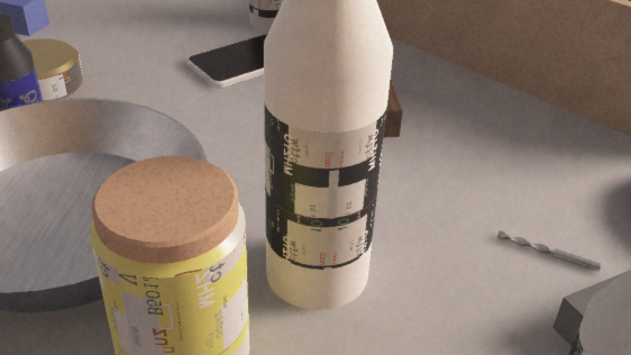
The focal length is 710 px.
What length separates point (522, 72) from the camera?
0.75m

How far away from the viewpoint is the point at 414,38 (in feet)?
2.72

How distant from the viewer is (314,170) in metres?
0.43

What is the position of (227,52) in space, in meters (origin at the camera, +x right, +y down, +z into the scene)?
(-0.098, -0.139, 0.792)

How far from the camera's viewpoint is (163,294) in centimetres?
37.1

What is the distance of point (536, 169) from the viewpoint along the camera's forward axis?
64.9cm

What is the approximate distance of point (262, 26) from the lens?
859 millimetres

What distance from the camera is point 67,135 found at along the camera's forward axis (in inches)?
25.03

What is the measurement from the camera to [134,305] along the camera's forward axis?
37.9 centimetres

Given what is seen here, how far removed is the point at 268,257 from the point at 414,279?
0.11 meters

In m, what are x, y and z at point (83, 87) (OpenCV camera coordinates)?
(-0.242, -0.094, 0.739)

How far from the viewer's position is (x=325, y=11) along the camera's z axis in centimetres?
38.3

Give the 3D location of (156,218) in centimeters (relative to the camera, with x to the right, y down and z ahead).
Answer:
(-8.3, 2.1, 37.0)
